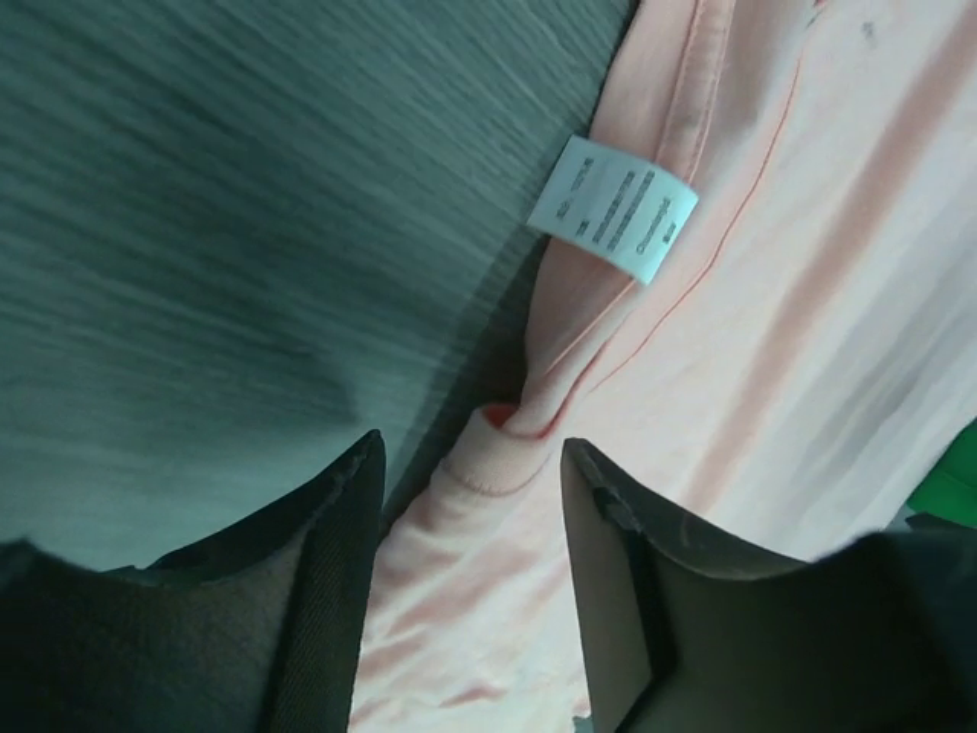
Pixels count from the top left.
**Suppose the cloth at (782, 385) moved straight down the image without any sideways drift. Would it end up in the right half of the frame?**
yes

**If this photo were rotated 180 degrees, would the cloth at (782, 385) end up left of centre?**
yes

